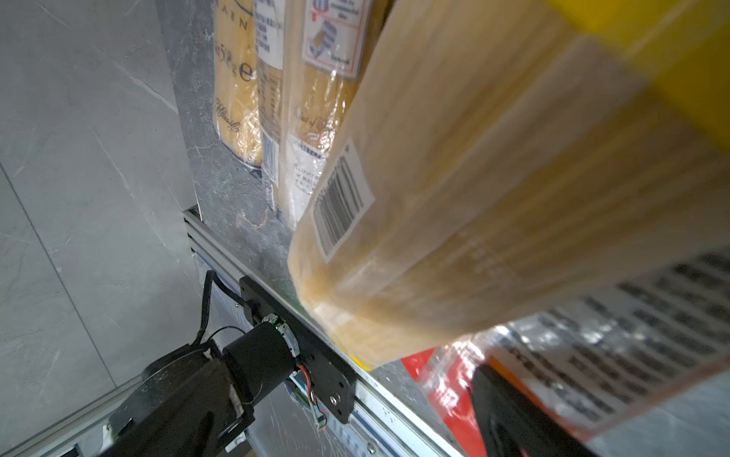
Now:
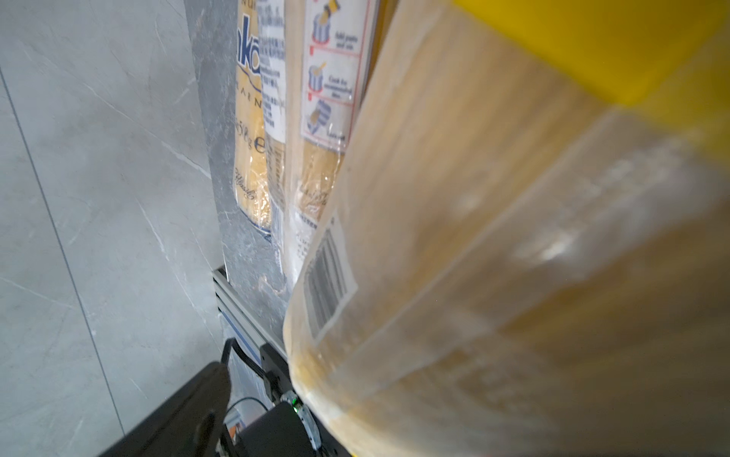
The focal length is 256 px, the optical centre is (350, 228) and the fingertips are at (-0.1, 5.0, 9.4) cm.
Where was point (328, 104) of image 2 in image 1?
[334, 25]
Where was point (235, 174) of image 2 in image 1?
[215, 105]
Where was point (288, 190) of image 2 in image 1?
[284, 120]
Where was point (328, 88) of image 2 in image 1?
[335, 8]
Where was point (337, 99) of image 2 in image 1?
[344, 20]
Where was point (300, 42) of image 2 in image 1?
out of view
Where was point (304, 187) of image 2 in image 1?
[305, 115]
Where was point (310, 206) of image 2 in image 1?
[310, 135]
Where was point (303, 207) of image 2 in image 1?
[303, 136]
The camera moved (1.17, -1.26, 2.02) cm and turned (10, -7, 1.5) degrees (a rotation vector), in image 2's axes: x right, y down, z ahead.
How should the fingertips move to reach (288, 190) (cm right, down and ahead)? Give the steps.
Same point in image 1: (284, 120)
Lens distortion: small
Without the rotation = (284, 120) rotated by (-10, 7, -1.5) degrees = (317, 173)
Shift in x = 317 - 288 = 29 px
Pixels from centre = 317 - 350 = -33 px
Depth = (focal length · move right - pixels from centre · move ahead) / shift = (256 · 1.17 - (-33) · 2.02) / 29 = (299.52 - (-66.66)) / 29 = 366.18 / 29 = 12.6 cm
Right of the camera = (x - centre x) · depth / focal length = (288 - 350) · 12.6 / 256 = -3.1 cm
Down from the camera = (y - centre y) · depth / focal length = (190 - 228) · 12.6 / 256 = -1.9 cm
From the fingertips = (right, down, depth) - fingertips = (-3.1, -1.9, 12.6) - (-0.1, 5.0, 9.4) = (-3.0, -6.9, 3.2) cm
Is that point where the fingertips would close? no
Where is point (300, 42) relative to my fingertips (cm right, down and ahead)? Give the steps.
Same point in image 1: out of view, so can't triangulate
Estimated depth ≈ 9.5 cm
Right of the camera ≈ -1.8 cm
Down from the camera ≈ -6.5 cm
From the fingertips = (right, down, depth) - fingertips = (-1.8, -6.5, 9.5) - (-0.1, 5.0, 9.4) = (-1.7, -11.5, 0.1) cm
Is that point where the fingertips would close? no
